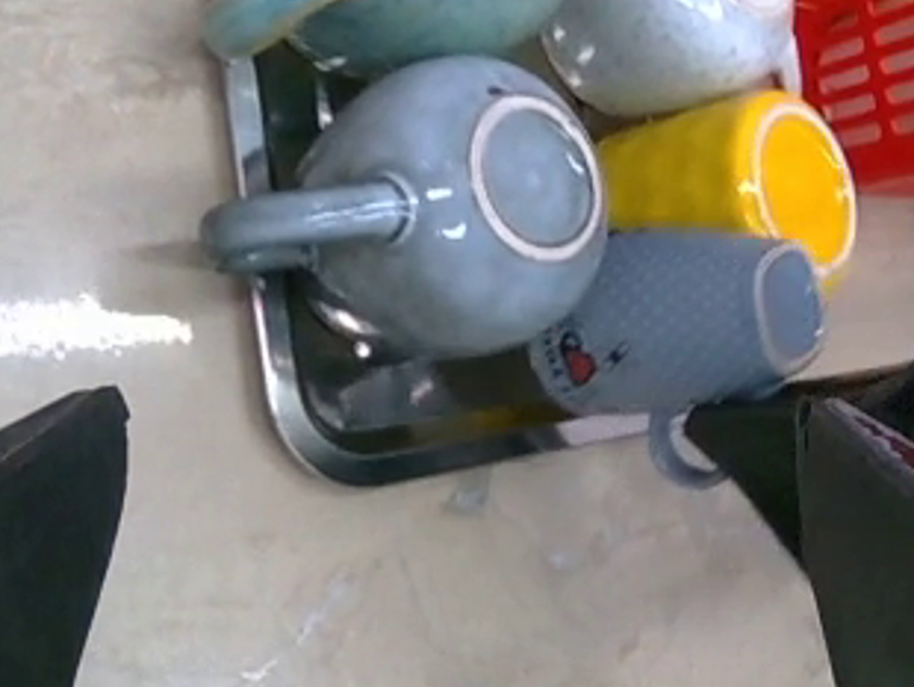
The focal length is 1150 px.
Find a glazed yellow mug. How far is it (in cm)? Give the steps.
Pixel: (747, 163)
Edges: (611, 137), (854, 199)
Apparent span = √((854 - 611)² + (199 - 137)²) = 251 px
Physical span ≈ 10.1 cm
Distance = focal length × physical span / apparent span = 1150 × 10.1 / 251 = 46.3 cm
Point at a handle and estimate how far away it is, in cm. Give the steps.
Pixel: (269, 231)
Edges: (201, 242), (411, 212)
Apparent span = √((411 - 201)² + (242 - 212)²) = 212 px
Physical span ≈ 6.0 cm
Distance = focal length × physical span / apparent span = 1150 × 6.0 / 212 = 32.5 cm
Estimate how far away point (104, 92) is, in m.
0.362
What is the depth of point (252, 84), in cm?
38.6
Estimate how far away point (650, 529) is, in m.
0.473
